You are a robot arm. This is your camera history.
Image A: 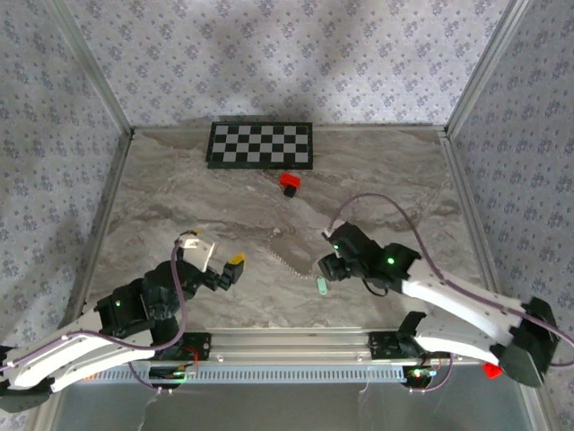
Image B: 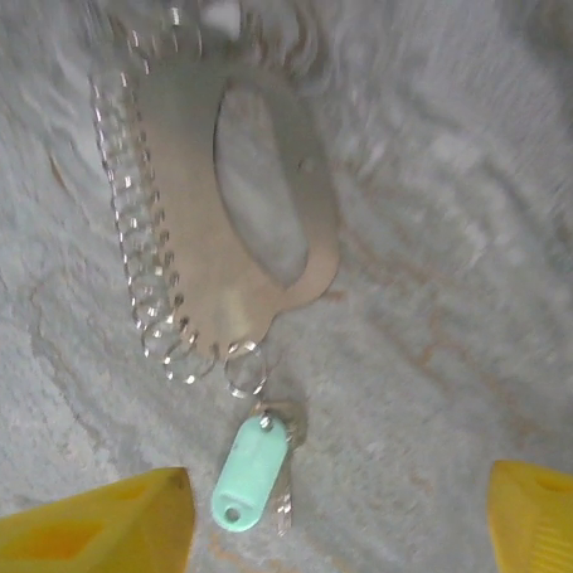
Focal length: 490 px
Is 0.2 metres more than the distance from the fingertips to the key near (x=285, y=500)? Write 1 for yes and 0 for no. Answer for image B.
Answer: 1
